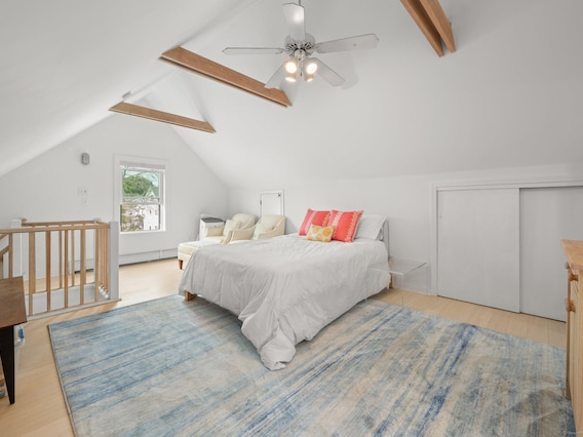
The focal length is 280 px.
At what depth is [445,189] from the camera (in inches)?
132

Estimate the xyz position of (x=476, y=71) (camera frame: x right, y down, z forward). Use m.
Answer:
(1.49, -1.19, 2.27)

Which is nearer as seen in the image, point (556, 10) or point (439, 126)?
point (556, 10)

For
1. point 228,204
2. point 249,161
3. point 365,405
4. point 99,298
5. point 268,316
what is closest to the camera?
point 365,405

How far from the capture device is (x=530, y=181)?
2820 millimetres

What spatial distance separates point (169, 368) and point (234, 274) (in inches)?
33.8

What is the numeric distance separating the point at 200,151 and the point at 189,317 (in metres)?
3.89

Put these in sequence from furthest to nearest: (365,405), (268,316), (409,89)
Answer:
(409,89) > (268,316) > (365,405)

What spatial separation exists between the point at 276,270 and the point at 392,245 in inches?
86.5

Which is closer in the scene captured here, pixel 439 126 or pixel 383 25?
pixel 383 25

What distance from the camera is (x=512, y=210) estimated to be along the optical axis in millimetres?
2956

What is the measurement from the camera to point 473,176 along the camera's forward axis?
125 inches

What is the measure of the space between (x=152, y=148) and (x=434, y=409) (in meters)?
5.55

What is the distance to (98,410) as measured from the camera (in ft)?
5.06

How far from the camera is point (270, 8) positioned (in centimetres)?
251

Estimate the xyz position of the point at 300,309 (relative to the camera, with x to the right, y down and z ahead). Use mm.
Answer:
(68, 736, 2265)

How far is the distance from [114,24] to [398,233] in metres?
3.55

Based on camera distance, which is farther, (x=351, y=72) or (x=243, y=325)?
(x=351, y=72)

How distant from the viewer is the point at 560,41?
1.90 meters

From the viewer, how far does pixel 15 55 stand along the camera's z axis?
0.91 m

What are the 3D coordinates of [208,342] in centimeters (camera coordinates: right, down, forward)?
(-68, 101, 228)

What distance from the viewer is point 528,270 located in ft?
9.56

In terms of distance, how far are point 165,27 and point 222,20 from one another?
2.09ft
